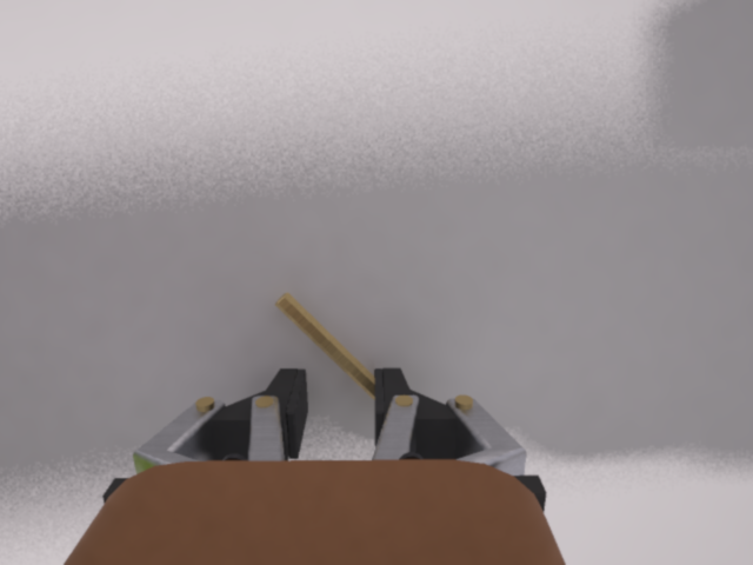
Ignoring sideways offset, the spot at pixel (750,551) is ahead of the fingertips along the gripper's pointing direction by 1.4 centimetres.
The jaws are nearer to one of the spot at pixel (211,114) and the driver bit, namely the driver bit.
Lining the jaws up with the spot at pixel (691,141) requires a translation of 10.9 centimetres to the right and 7.0 centimetres up.
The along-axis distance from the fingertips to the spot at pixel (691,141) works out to 3.0 centimetres.
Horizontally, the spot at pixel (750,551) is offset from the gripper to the right.
